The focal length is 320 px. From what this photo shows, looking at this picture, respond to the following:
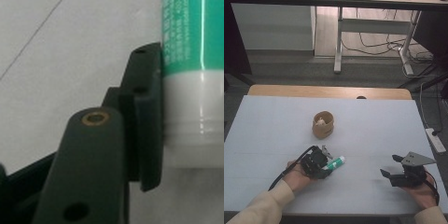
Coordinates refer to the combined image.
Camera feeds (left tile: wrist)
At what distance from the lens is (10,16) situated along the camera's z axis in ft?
0.394

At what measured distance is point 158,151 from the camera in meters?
0.074

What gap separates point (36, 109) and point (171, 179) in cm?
5.1

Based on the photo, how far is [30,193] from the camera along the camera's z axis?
7.1 cm

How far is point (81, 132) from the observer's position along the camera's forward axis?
69mm

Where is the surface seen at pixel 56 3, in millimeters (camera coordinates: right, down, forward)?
(-19, -38, 118)

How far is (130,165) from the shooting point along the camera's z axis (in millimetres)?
77

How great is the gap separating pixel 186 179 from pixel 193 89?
0.041 meters

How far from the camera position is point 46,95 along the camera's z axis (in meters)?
0.115

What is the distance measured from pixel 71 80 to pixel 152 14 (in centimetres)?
3.6

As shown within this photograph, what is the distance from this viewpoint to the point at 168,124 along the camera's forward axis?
7.9 centimetres

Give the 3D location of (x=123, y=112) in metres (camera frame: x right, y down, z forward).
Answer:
(0.003, 0.000, 0.073)

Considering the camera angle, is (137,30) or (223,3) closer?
(223,3)

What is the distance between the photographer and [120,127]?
68 millimetres

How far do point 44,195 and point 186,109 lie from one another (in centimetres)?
3.7

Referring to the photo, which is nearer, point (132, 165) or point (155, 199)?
point (132, 165)
